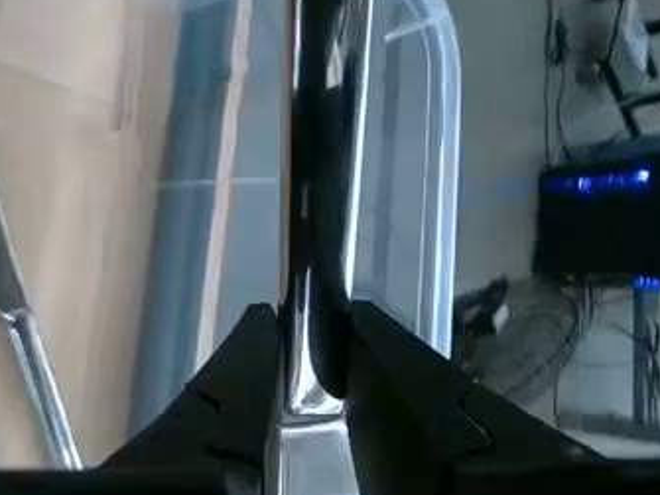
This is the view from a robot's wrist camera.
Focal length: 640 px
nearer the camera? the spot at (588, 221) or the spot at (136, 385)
spot at (136, 385)
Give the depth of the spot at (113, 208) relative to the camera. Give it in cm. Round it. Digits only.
28
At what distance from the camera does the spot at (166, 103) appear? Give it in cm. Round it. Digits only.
31
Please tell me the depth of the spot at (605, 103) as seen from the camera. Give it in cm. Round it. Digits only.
351
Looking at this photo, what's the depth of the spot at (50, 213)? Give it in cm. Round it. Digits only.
26
